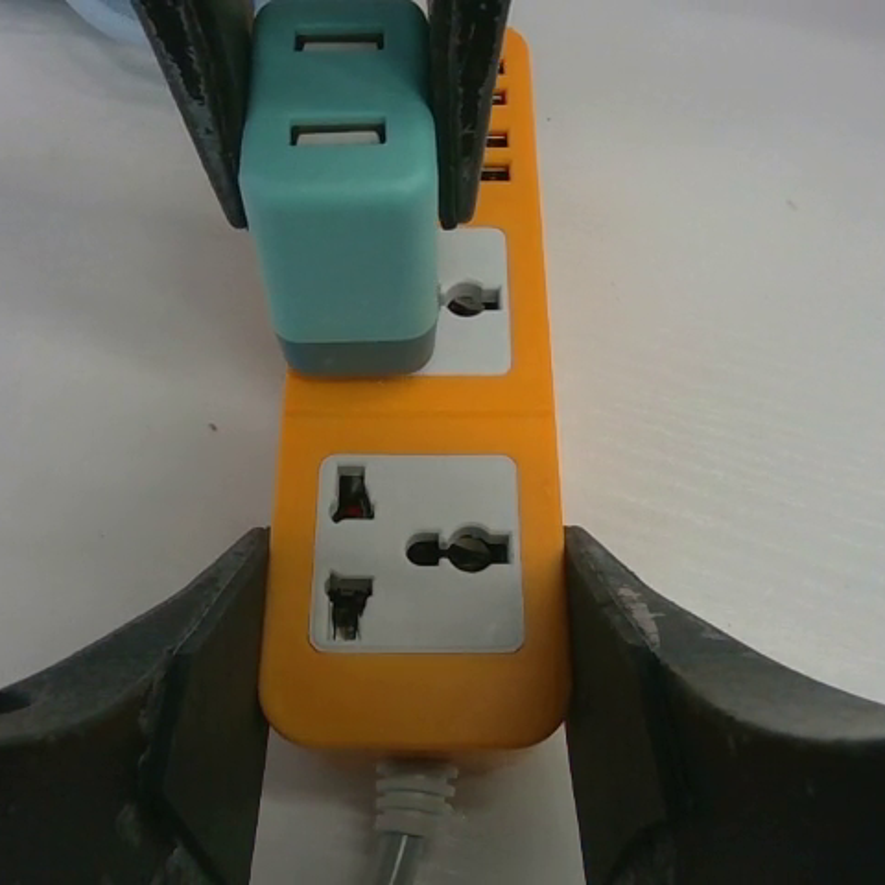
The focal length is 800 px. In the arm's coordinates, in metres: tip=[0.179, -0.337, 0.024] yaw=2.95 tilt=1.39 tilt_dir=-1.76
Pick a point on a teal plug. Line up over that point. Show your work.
Teal plug: at (343, 222)
Spot straight below the gripper: (421, 544)
Error right in the image ≈ -0.008 m
Error up in the image ≈ 0.019 m
Image right, in the arm's axes = (cos(yaw), sin(yaw)) = (cos(2.95), sin(2.95)) = (-0.982, 0.190)
Image up, in the arm's axes = (-sin(yaw), cos(yaw)) = (-0.190, -0.982)
Move = error right * image right + error up * image up = -0.008 * (-0.982, 0.190) + 0.019 * (-0.190, -0.982) = (0.004, -0.020) m
Target = tip + move = (0.179, -0.337) + (0.004, -0.020) = (0.183, -0.357) m
Length of the move = sqrt(0.004^2 + (-0.020)^2) = 0.02040 m
Already lined up (within 0.02 m)? 0.02040 >= 0.02, so no
